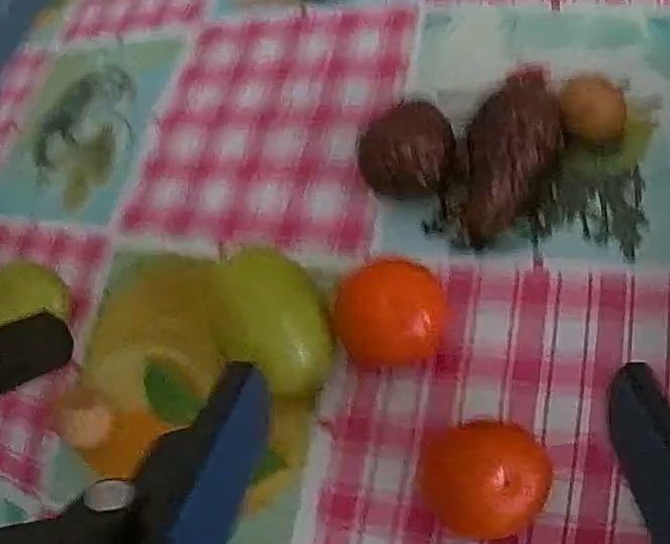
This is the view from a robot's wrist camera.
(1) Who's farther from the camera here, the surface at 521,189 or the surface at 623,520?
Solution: the surface at 521,189
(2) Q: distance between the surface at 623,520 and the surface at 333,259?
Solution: about 13.7 centimeters
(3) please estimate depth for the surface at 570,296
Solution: about 19.7 centimeters
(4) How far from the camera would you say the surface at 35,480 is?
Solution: about 23.9 centimeters
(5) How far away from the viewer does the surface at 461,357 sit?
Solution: about 20.2 centimeters
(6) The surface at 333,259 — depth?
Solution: about 23.3 centimeters
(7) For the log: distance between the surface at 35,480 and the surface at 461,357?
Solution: about 18.9 centimeters
